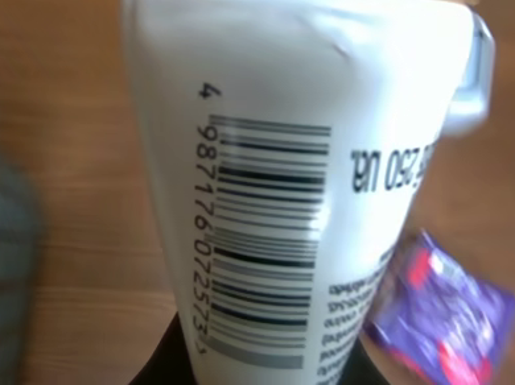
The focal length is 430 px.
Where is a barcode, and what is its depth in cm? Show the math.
Pixel: (275, 153)
Opposite edges: (207, 238), (316, 249)
Size in the image = sqrt((316 - 207)^2 + (249 - 238)^2) = 110 px
Actual size ≈ 1.5 cm
Depth = focal length * actual size / size in the image = 430 * 1.5 / 110 = 5.9 cm
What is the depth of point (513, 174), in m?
0.562
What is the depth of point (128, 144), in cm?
49.8
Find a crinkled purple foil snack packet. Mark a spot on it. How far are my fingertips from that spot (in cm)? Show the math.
Where the fingertips would meet: at (245, 301), depth ≈ 9.5 cm
Crinkled purple foil snack packet: at (441, 325), depth ≈ 43.9 cm
Ahead = object depth - fingertip depth = 43.9 - 9.5 = 34.4 cm
Right of the fingertips ≈ 19.9 cm
Down from the fingertips ≈ 14.8 cm
Distance = sqrt(ahead^2 + right^2 + down^2) = sqrt(34.4^2 + 19.9^2 + 14.8^2) = 42.4 cm
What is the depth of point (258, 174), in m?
0.056
